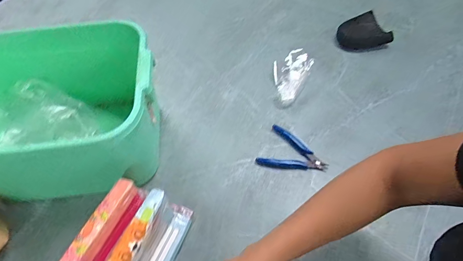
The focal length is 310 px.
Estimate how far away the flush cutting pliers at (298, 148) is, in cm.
56.3
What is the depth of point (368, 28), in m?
0.71
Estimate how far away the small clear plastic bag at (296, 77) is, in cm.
65.8
